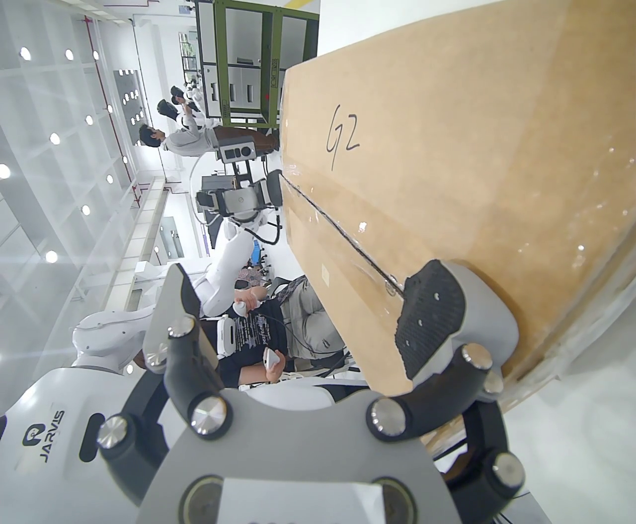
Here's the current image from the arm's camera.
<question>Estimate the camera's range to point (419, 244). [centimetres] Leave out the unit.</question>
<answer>11</answer>
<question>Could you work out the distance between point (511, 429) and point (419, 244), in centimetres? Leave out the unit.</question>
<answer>30</answer>
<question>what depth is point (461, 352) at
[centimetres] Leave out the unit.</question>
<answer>6</answer>
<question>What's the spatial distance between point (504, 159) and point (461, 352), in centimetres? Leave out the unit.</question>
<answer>6</answer>
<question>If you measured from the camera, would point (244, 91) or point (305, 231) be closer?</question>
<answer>point (305, 231)</answer>
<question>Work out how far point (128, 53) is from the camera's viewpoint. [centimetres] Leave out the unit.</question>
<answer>484</answer>
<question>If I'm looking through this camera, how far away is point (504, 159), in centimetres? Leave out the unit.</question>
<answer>7</answer>
